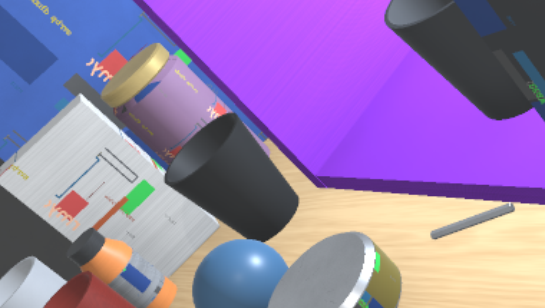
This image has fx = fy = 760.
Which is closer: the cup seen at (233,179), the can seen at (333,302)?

The can

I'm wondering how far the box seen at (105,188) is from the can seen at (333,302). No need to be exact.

About 307 millimetres

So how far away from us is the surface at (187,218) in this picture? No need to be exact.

About 706 millimetres

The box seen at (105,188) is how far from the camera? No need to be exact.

About 680 millimetres

